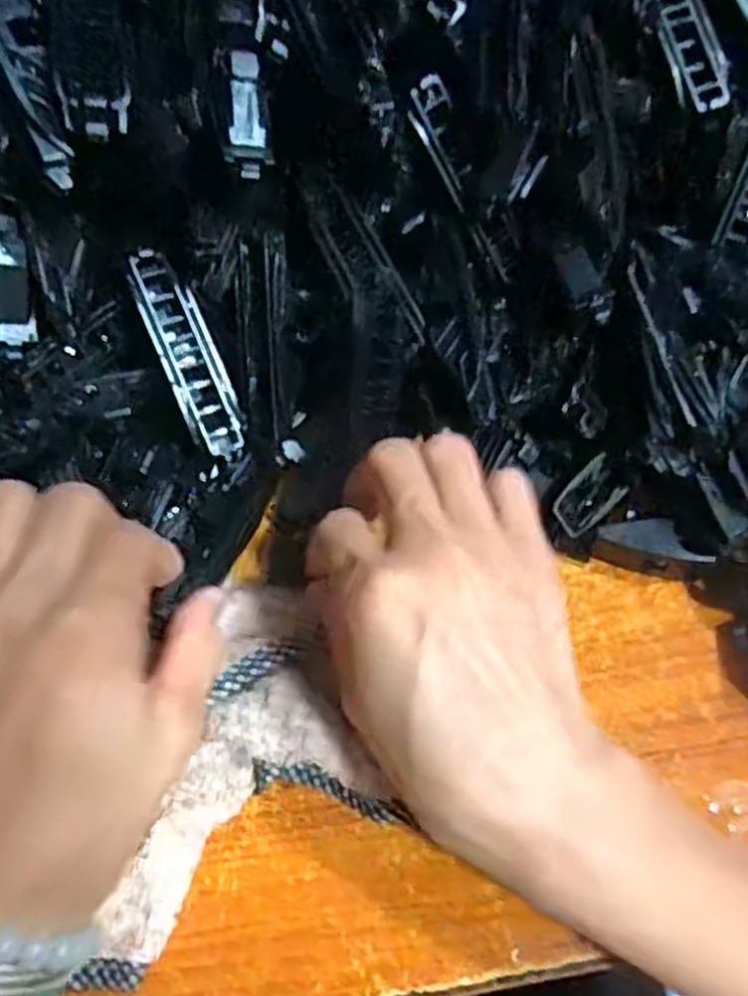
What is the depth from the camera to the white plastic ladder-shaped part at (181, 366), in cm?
27.3
